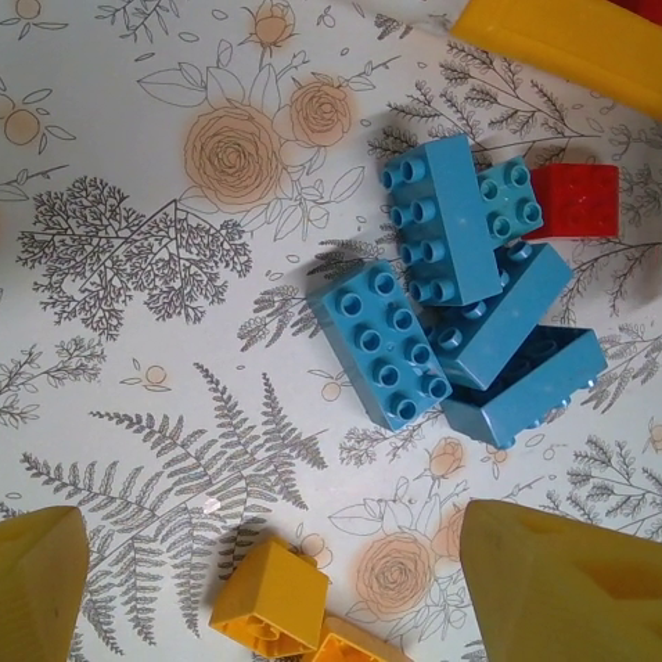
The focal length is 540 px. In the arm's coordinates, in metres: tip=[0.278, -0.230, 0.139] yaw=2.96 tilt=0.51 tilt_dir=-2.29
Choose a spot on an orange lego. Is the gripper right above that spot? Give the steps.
Orange lego: pixel (273, 596)
Spot straight below the gripper: (184, 413)
Offset right in the image ~ 0.029 m
Offset up in the image ~ -0.067 m
Image right, in the arm's axes = (cos(yaw), sin(yaw)) = (cos(2.96), sin(2.96)) = (-0.984, 0.181)
Image up, in the arm's axes = (-sin(yaw), cos(yaw)) = (-0.181, -0.984)
Move = offset right * image right + offset up * image up = 0.029 * (-0.984, 0.181) + (-0.067) * (-0.181, -0.984) = (-0.016, 0.071) m
Goal = tip + move = (0.278, -0.230) + (-0.016, 0.071) = (0.262, -0.159) m
Distance to move = sqrt((-0.016)**2 + 0.071**2) = 0.073 m
Lined up (within 0.02 m)? 0.073 >= 0.02, so no
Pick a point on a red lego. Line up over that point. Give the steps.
Red lego: pixel (575, 201)
Spot straight below the gripper: (184, 413)
Offset right in the image ~ 0.168 m
Offset up in the image ~ 0.085 m
Image right, in the arm's axes = (cos(yaw), sin(yaw)) = (cos(2.96), sin(2.96)) = (-0.984, 0.181)
Image up, in the arm's axes = (-sin(yaw), cos(yaw)) = (-0.181, -0.984)
Move = offset right * image right + offset up * image up = 0.168 * (-0.984, 0.181) + 0.085 * (-0.181, -0.984) = (-0.181, -0.053) m
Goal = tip + move = (0.278, -0.230) + (-0.181, -0.053) = (0.097, -0.283) m
Distance to move = sqrt((-0.181)**2 + (-0.053)**2) = 0.189 m
Lined up already (within 0.02 m)? 0.189 >= 0.02, so no
